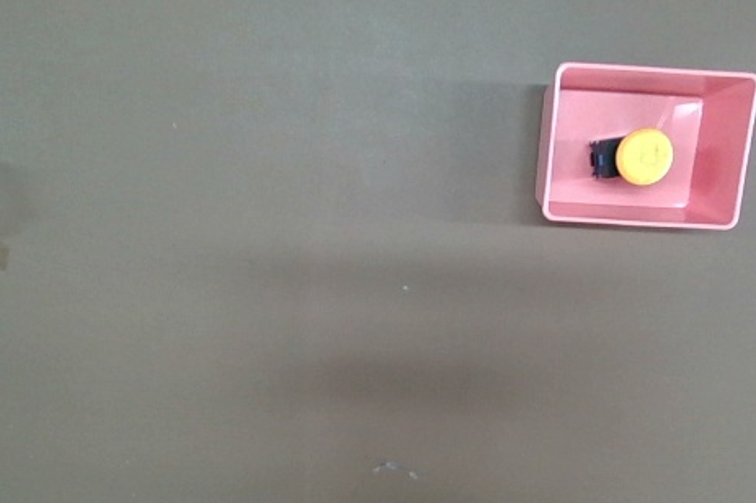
Question: If arms enter from the left and right edges of the photo and the nearer arm always does the grasp, should the left arm take the yellow button at <642, 155>?
Answer: no

Question: To slide the yellow button at <642, 155> toward the centre of the photo, which side of it should I push, right or left?
Answer: right

